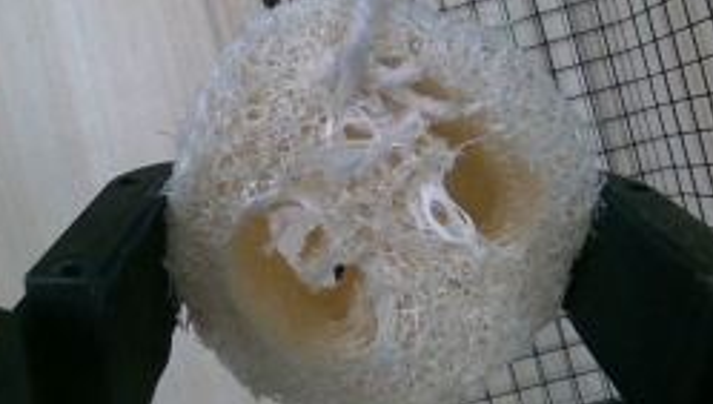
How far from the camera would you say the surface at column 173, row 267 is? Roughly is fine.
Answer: 3 in
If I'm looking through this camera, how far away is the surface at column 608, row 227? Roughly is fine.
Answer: 3 in
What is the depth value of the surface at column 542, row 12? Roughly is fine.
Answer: 11 in
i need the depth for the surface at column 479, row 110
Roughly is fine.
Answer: 3 in
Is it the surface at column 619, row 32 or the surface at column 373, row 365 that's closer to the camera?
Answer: the surface at column 373, row 365
